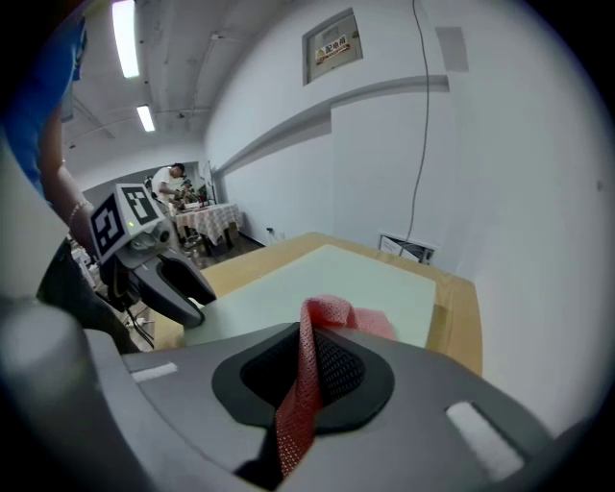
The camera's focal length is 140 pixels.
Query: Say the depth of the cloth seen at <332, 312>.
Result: approximately 109 millimeters
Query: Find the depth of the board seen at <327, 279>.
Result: approximately 233 millimeters
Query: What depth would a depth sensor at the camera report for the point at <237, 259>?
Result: approximately 431 millimeters
